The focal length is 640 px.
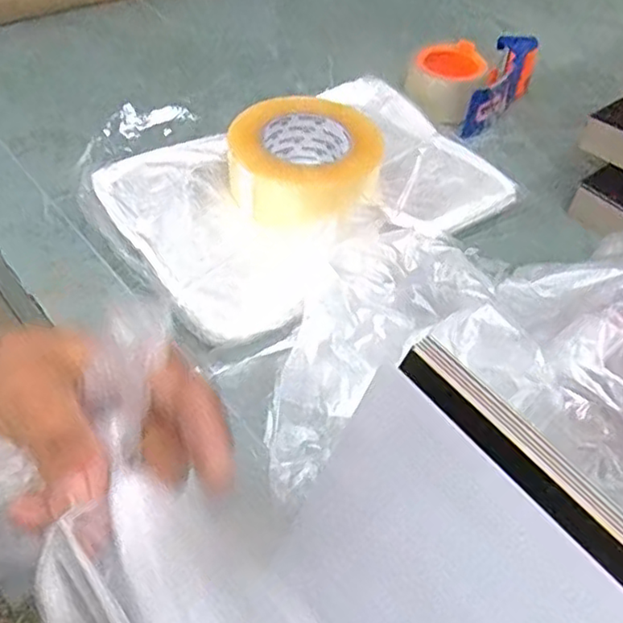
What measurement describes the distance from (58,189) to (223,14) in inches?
16.03

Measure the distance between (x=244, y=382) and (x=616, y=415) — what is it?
0.245 metres

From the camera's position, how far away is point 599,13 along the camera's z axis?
0.939 m

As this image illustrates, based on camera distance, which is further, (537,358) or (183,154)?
(183,154)

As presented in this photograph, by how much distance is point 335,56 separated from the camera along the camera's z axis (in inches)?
32.40

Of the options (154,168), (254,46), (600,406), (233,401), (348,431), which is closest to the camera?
(348,431)

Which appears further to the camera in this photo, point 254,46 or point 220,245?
point 254,46

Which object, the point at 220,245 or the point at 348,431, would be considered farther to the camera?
the point at 220,245

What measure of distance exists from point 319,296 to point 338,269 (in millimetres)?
25

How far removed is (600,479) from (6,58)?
2.522ft

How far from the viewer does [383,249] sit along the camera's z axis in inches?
18.30

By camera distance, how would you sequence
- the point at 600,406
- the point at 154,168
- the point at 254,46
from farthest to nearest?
the point at 254,46 > the point at 154,168 > the point at 600,406

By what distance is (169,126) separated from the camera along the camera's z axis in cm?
65.6

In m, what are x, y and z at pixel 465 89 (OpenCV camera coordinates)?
(0.171, -0.246, 0.707)

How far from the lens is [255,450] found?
16.90 inches

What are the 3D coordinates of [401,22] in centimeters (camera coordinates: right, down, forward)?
(12.9, -41.7, 91.7)

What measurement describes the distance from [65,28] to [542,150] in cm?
61.0

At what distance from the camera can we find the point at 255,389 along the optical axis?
0.459 m

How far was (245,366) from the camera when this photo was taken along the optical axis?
18.55 inches

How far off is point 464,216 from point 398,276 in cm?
16.3

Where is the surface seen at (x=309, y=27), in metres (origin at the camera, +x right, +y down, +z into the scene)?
(-0.003, -0.386, 0.867)

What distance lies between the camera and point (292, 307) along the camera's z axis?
486 millimetres

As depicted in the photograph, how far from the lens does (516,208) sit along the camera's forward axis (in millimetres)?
620
